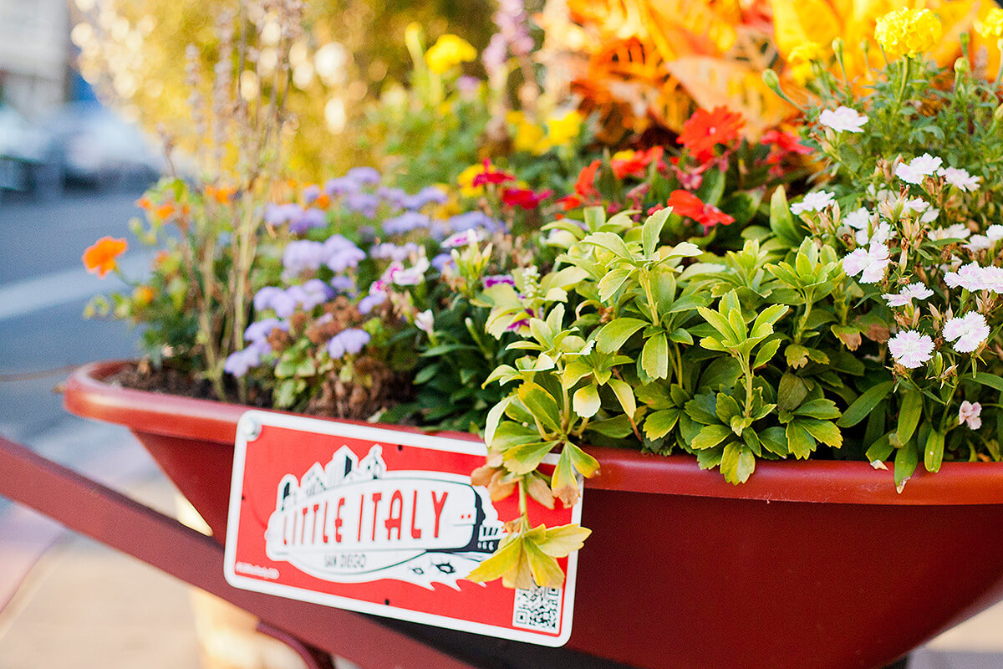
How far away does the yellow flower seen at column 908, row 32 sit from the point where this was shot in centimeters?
~97.1 cm

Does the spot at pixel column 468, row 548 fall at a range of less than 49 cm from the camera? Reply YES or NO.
NO

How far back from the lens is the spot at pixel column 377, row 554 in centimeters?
~103.3 cm

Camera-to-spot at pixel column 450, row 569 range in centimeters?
~100.8 cm

